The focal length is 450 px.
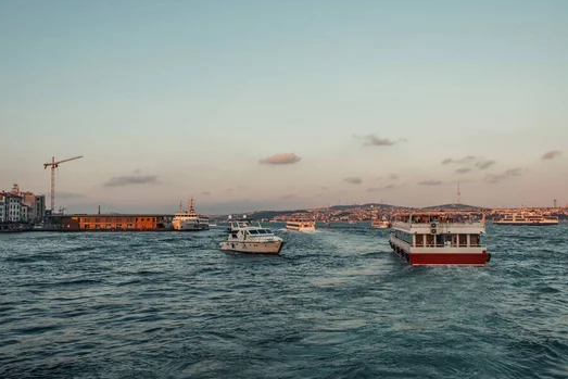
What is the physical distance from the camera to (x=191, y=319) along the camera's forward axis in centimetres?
2316

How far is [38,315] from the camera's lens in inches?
975

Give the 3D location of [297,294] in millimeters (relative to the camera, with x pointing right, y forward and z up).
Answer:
(890, 30811, -7227)

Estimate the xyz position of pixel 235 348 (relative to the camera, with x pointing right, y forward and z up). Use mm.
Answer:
(-1924, 17690, -6253)

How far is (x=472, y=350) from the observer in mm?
17256

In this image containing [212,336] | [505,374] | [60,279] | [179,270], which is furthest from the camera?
[179,270]

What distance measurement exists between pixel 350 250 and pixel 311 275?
35.9 meters

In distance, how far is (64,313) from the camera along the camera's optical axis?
25.3 m

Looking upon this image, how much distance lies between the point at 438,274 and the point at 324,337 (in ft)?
76.0

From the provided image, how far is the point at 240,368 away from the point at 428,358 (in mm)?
6718

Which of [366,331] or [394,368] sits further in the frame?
[366,331]

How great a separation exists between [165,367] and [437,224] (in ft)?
112

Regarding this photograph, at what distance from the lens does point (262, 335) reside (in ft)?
64.5

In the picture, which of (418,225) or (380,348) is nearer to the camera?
(380,348)

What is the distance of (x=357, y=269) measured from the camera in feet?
153

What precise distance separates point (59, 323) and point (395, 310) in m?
17.7

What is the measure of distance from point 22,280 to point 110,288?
10371 mm

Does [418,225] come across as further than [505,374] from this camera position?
Yes

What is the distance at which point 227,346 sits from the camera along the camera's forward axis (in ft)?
58.6

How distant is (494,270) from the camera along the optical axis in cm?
4411

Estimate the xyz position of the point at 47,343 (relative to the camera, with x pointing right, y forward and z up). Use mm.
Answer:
(-9899, 18767, -6461)

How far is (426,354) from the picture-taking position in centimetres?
1662

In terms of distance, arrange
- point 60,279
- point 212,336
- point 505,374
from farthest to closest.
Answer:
point 60,279, point 212,336, point 505,374
